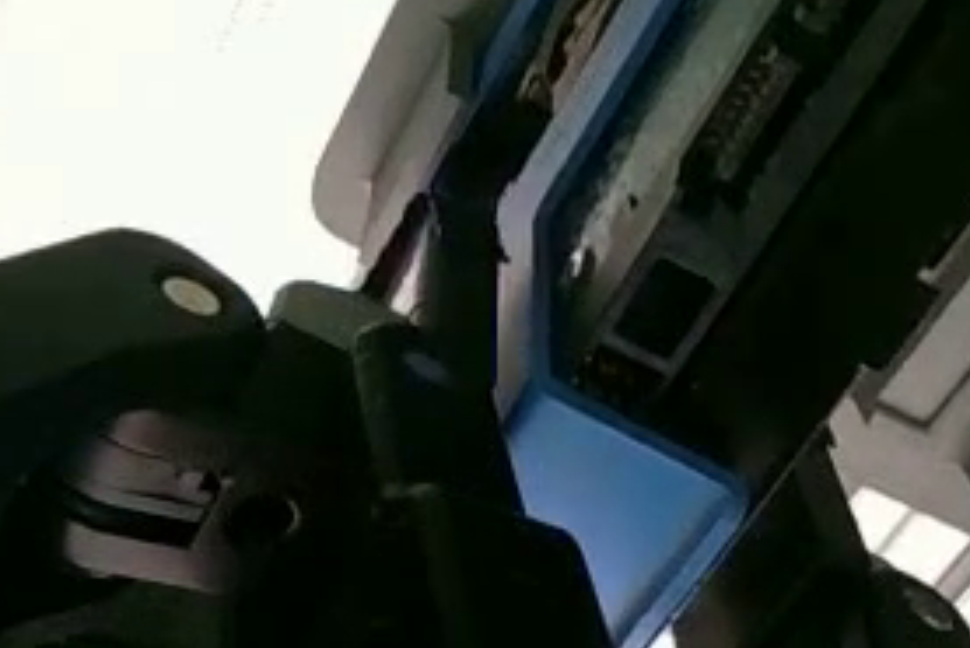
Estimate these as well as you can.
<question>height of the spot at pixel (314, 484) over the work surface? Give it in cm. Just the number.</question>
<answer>16.5</answer>
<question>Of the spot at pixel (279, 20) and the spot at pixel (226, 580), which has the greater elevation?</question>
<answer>spot at pixel (226, 580)</answer>
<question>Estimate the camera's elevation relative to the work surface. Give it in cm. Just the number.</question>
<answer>26.0</answer>
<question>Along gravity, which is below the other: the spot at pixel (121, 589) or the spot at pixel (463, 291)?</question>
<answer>spot at pixel (463, 291)</answer>
